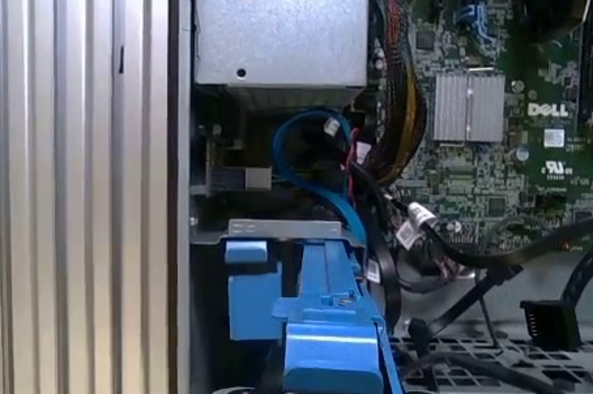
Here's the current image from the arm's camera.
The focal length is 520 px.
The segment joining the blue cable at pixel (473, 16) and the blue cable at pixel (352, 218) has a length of 161 millimetres.
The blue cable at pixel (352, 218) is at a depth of 245 millimetres.
